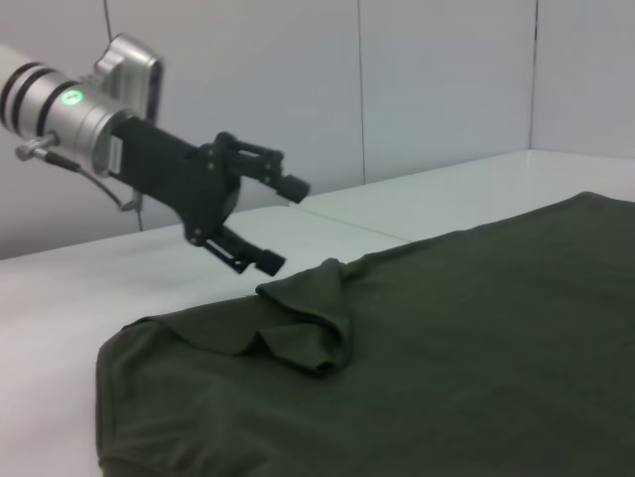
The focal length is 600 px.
> What depth does the camera see the spot at (506, 116) at? Reply in plain English.
Depth: 120.2 centimeters.
> whether the pale panelled wall located at (446, 79) is farther from the viewer than the folded sleeve located at (307, 324)
yep
> Tell me the distance between the camera and the spot at (423, 162). Reply in plain English.
The spot at (423, 162) sits about 112.9 centimeters away.
> I need to know: is the spot at (491, 210) over 200 centimeters from the camera?
nope
> distance from camera to the spot at (111, 267)? Reply in plain English.
67.4 centimeters from the camera.
> What's the z-distance of the spot at (187, 317) from the camera? Reply in plain English.
Roughly 49.3 centimeters.
> Depth reading at the spot at (421, 184)? Reply in plain English.
Depth: 101.0 centimeters.
> How far off is the spot at (121, 16) from whoever took this picture? Reply in plain English.
The camera is 79.3 centimeters from the spot at (121, 16).
